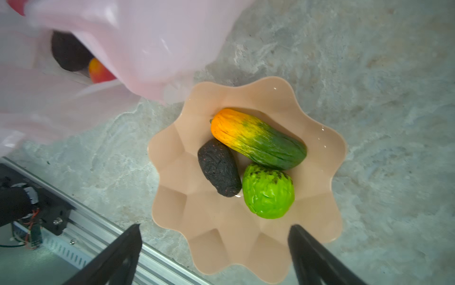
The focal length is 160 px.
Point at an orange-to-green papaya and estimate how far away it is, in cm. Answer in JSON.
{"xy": [274, 149], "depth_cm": 19.8}
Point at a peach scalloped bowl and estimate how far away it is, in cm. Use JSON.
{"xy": [229, 236], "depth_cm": 24.9}
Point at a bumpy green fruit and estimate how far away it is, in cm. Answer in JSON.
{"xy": [267, 185], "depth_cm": 19.3}
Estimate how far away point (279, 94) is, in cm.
19.4
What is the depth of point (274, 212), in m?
0.198
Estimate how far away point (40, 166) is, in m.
0.340
